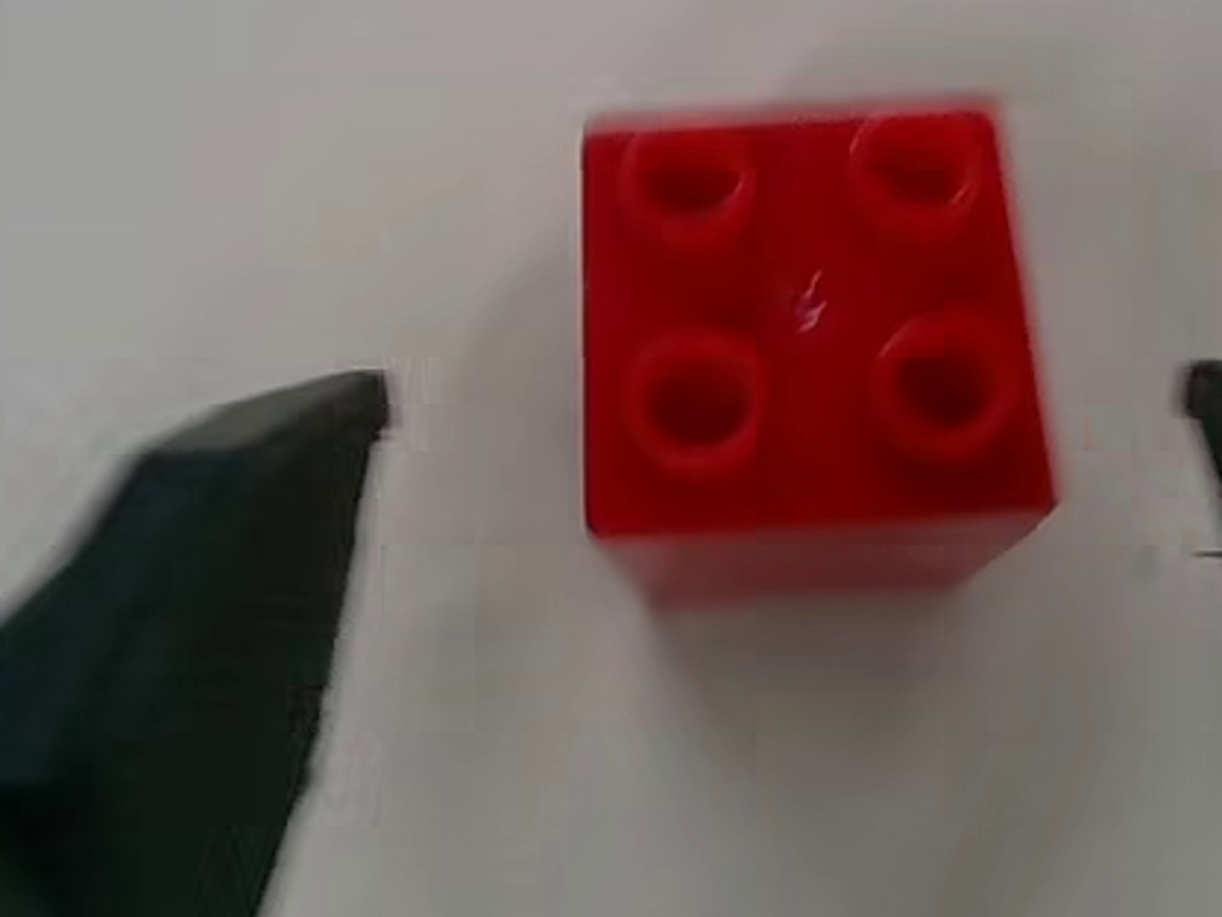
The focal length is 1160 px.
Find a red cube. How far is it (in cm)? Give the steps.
Position in the image: (804, 323)
Edges: (584, 362), (1029, 342)
Apparent span = √((1029 - 584)² + (362 - 342)²) = 445 px
Real span ≈ 3.5 cm
Distance from the camera = focal length × real span / apparent span = 1160 × 3.5 / 445 = 9.1 cm
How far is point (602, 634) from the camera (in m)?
0.11
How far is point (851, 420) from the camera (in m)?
0.09
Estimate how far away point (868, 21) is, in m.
0.14
